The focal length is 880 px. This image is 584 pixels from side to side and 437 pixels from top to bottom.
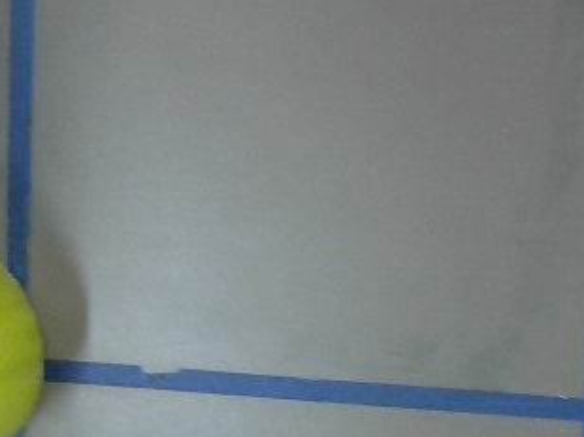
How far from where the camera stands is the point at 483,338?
13.86 inches

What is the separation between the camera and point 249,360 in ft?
1.223

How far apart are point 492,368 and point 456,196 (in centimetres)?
7.3

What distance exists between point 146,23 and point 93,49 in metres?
0.024

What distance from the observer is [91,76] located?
0.367 meters

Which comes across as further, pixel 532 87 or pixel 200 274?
pixel 200 274

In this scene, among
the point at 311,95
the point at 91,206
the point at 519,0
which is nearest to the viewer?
the point at 519,0

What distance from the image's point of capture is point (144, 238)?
37.4 centimetres

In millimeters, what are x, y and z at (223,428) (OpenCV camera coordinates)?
(-29, 89, 380)

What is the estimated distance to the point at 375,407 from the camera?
0.365 meters

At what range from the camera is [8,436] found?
0.380 metres

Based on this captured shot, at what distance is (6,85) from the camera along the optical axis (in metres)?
0.375

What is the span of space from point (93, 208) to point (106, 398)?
0.082 meters

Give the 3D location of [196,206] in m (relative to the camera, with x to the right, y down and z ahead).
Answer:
(-0.038, -0.005, 0.367)

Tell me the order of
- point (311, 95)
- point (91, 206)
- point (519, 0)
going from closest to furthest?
1. point (519, 0)
2. point (311, 95)
3. point (91, 206)

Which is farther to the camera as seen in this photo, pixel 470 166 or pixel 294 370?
pixel 294 370

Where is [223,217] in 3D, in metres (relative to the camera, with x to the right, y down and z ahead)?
(-0.028, 0.000, 0.366)

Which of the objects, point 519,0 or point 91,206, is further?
point 91,206

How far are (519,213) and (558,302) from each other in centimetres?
4.0

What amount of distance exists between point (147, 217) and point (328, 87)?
3.64 inches

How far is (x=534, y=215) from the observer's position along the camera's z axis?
341 millimetres

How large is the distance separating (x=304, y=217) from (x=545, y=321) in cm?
10.7

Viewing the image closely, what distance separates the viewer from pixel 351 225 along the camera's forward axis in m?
0.356
